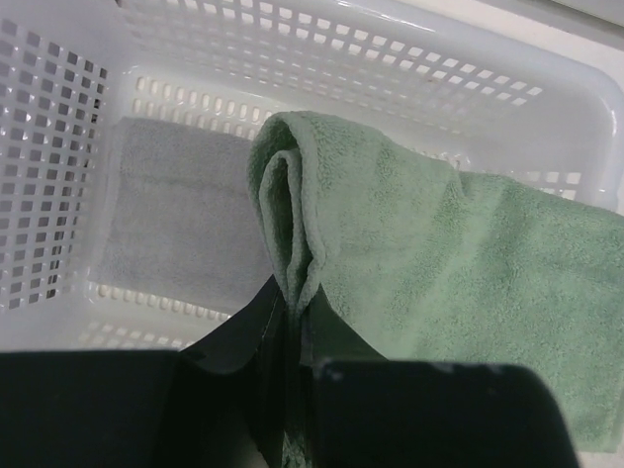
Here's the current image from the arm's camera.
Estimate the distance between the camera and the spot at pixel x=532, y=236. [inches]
9.3 in
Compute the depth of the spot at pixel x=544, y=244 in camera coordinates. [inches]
9.3 in
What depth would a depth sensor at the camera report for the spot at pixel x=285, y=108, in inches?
11.6 in
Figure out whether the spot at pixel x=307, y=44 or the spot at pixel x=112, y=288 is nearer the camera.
the spot at pixel x=307, y=44
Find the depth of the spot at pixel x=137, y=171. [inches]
10.6 in
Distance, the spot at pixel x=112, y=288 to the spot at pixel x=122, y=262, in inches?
1.3 in
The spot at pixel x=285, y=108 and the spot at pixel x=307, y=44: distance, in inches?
2.6 in
